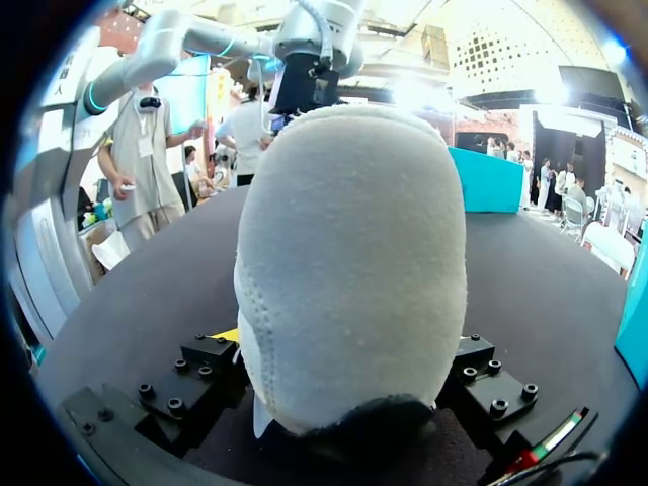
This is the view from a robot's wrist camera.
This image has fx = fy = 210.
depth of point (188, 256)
Around 25.1 cm
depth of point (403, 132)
Around 5.2 cm
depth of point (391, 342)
Around 4.6 cm
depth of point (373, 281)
Around 4.8 cm
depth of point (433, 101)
Around 424.6 cm
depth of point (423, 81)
Around 401.0 cm
